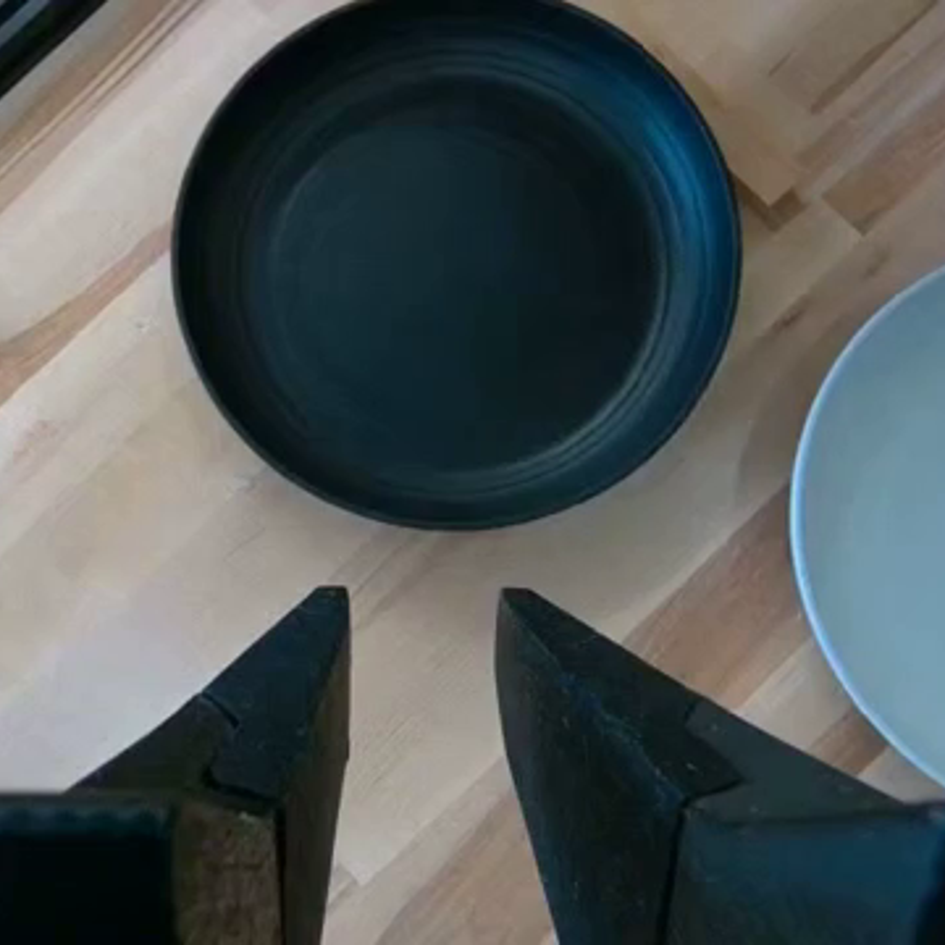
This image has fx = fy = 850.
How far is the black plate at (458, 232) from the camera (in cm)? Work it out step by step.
Real size ≈ 19.6 cm
Edges: (174, 263), (738, 263)
Apparent size = 738 − 174 = 564 px
Distance from the camera = focal length × real size / apparent size = 850 × 19.6 / 564 = 29.5 cm
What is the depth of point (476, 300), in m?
0.313
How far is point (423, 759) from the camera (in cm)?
30.3
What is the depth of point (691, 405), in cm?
28.3
